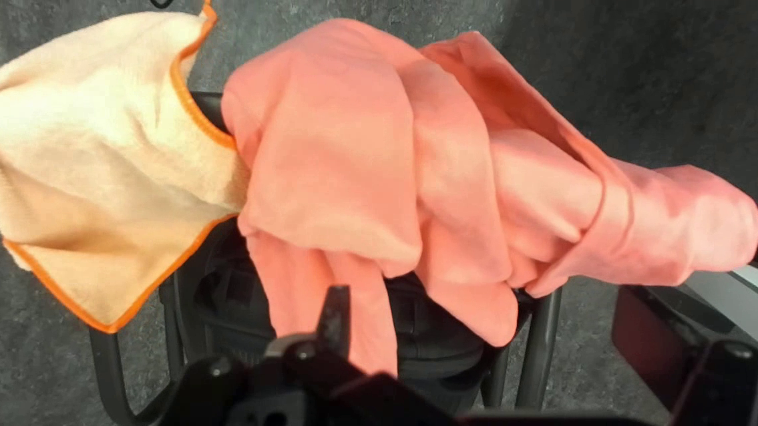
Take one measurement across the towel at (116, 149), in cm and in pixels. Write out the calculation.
Physical span ≈ 16.2 cm
Opposite edges: (59, 38), (176, 266)
Span in pixels = √((176 - 59)² + (266 - 38)²) = 256 px
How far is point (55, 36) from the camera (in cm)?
116.7
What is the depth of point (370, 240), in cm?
24.4
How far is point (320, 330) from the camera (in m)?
0.127
